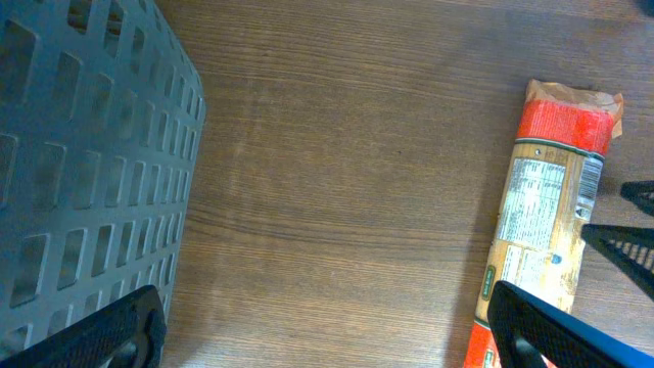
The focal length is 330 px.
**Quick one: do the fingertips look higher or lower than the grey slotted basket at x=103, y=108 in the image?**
In the image, the fingertips appear lower than the grey slotted basket at x=103, y=108.

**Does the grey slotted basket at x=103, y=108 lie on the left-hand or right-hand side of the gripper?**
From the hand's current position, the grey slotted basket at x=103, y=108 is to the left.

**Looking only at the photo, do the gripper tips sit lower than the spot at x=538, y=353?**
No.

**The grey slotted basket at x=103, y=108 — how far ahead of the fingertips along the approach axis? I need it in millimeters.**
In the gripper's forward direction, the gap from the tips to the grey slotted basket at x=103, y=108 measures 107 mm.

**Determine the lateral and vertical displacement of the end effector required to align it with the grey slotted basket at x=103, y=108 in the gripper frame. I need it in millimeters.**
The alignment correction needed for the grey slotted basket at x=103, y=108 in the tool frame is 121 mm to the left and 31 mm up.

